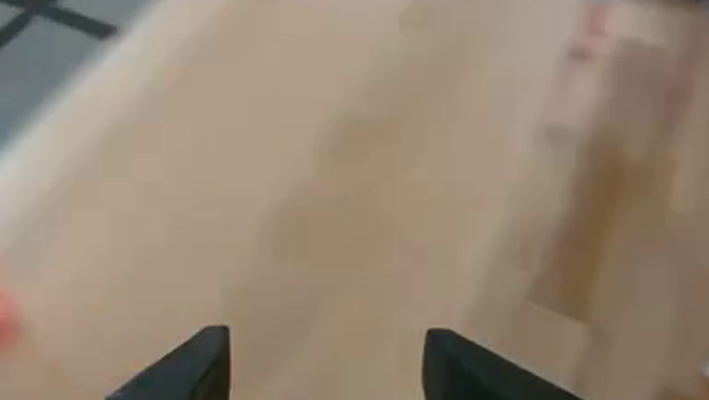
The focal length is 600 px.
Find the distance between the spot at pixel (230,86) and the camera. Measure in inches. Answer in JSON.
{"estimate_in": 10.7}
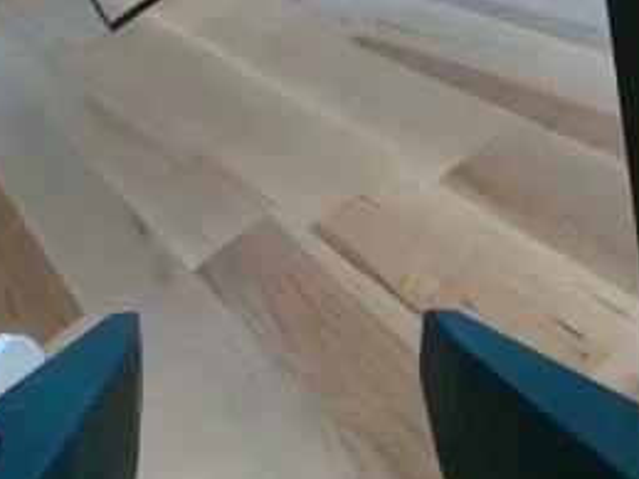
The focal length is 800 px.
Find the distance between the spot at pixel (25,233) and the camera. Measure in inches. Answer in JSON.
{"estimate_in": 14.5}
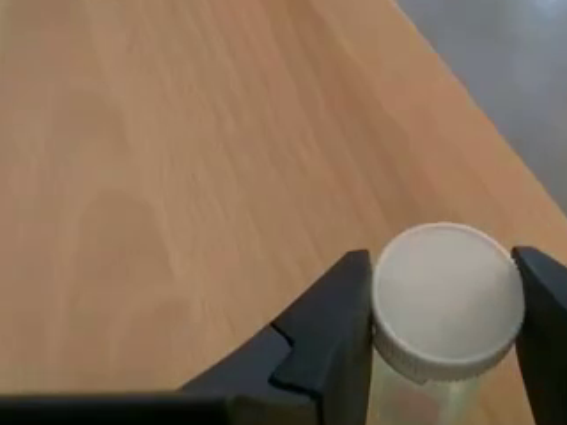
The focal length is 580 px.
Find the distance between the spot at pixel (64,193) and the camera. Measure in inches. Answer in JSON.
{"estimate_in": 7.3}
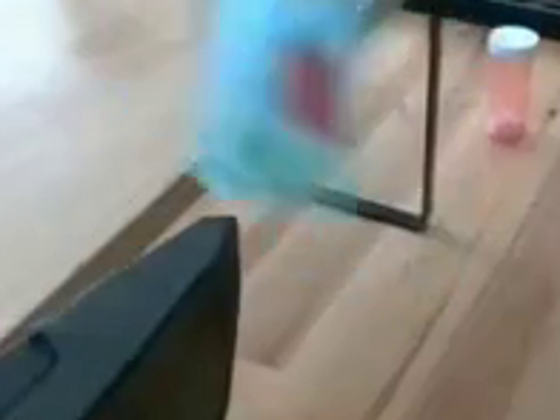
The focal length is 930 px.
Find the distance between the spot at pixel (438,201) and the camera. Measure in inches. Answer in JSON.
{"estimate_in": 18.9}
